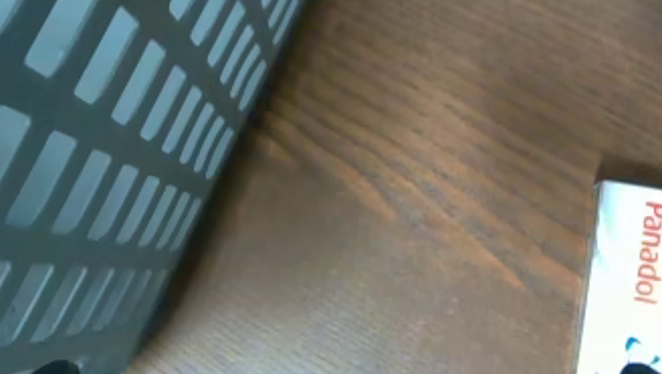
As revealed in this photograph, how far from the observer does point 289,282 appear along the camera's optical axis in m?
0.346

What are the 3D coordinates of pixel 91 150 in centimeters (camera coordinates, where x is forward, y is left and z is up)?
(20.9, 7.6, 1.2)

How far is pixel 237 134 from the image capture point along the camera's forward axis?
13.80 inches

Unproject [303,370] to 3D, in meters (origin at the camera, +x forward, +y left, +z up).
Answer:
(0.336, 0.014, -0.093)

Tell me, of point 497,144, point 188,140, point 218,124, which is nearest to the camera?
point 188,140

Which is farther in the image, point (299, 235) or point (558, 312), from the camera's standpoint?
point (299, 235)

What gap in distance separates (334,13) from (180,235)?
15.0 cm

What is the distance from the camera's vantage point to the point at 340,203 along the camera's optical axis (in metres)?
0.349

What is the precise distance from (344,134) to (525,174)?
0.098m

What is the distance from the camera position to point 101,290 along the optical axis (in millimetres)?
271

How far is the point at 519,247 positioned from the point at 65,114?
0.231 meters

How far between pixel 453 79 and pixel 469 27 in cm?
3.2

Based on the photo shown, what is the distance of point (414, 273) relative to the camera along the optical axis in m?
0.337

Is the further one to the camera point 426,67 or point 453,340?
point 426,67

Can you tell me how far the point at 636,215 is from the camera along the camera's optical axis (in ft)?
0.996

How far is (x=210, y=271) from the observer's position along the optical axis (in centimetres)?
35.3

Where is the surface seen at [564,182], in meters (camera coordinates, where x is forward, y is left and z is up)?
(0.335, -0.120, 0.002)

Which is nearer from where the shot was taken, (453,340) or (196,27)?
(196,27)

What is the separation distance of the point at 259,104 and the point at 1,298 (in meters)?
0.195

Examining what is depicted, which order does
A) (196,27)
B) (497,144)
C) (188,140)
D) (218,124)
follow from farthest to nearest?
(497,144), (218,124), (188,140), (196,27)

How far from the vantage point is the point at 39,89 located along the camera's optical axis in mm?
166

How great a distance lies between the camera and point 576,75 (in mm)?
344

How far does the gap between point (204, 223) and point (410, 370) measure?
5.25 inches
